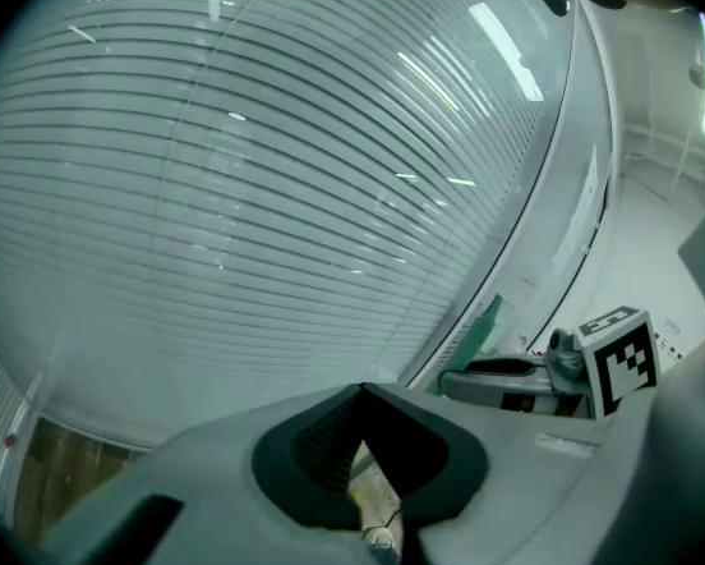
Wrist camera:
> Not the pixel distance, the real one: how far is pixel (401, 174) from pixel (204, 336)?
0.384 m
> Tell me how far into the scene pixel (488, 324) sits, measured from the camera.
0.148 m
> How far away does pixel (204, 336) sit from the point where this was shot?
0.254 m
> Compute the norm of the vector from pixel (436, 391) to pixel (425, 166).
0.305 m
